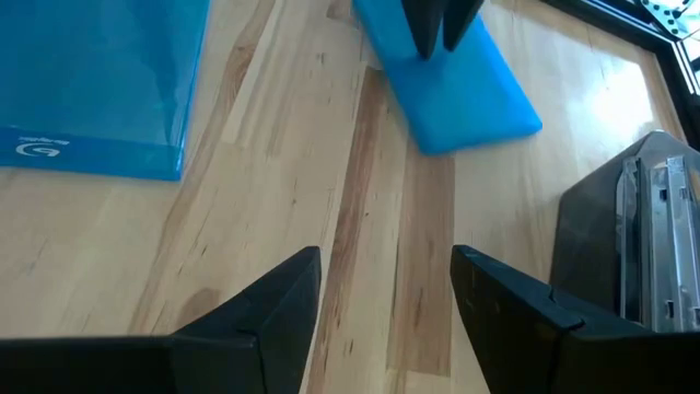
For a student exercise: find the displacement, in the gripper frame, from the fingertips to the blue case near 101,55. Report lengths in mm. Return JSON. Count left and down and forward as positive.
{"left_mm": 170, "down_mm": -62, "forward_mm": 140}
